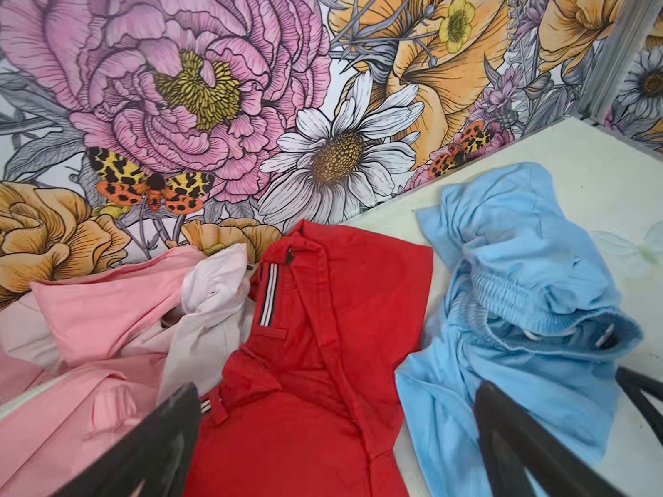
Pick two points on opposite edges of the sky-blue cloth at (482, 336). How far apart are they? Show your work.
Real size ≈ 27.6 cm
Edge pixels: (403, 362), (618, 293)
Size in the image = √((618 - 403)² + (362 - 293)²) = 226 px
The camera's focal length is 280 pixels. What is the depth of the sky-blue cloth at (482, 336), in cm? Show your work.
Depth = focal length × real size / size in the image = 280 × 27.6 / 226 = 34.2 cm
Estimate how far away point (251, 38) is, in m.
0.346
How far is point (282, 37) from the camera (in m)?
0.355
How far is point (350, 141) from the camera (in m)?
0.485
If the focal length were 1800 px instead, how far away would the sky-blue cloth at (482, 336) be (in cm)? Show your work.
Depth = focal length × real size / size in the image = 1800 × 27.6 / 226 = 219.8 cm
